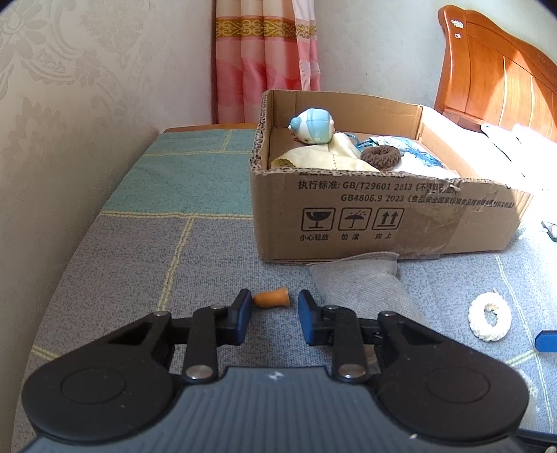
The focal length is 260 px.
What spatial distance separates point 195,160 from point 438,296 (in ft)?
0.986

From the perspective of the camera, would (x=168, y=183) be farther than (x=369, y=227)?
Yes

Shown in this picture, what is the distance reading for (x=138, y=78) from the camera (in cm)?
29.1

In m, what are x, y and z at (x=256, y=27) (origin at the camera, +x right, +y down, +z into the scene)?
(-0.054, -0.577, 0.555)

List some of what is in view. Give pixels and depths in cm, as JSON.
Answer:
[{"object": "orange foam earplug", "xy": [272, 299], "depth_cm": 16.1}, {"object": "bed", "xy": [146, 278], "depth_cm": 17.7}, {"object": "pale blue plush toy", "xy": [313, 128], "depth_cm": 27.9}, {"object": "open cardboard box", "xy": [383, 216], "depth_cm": 15.9}, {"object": "brown scrunchie", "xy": [380, 156], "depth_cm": 23.9}, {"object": "yellow cloth", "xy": [323, 156], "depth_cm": 25.5}]

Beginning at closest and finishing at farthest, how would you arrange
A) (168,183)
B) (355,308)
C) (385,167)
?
(355,308)
(385,167)
(168,183)

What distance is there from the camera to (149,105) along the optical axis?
34.5 centimetres

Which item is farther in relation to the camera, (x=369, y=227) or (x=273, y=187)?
(x=369, y=227)

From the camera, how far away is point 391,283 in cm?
14.6

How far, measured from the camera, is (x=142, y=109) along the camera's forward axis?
1.065 ft

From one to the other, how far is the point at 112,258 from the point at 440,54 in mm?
1414

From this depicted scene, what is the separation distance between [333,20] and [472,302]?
3.798 ft

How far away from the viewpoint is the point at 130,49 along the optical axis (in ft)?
0.813

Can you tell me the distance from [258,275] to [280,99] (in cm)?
25.9

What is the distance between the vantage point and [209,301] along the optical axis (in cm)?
16.8

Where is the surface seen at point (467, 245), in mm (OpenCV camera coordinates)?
(169, 10, 184)

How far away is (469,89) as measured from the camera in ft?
2.511

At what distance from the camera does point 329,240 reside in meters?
0.173
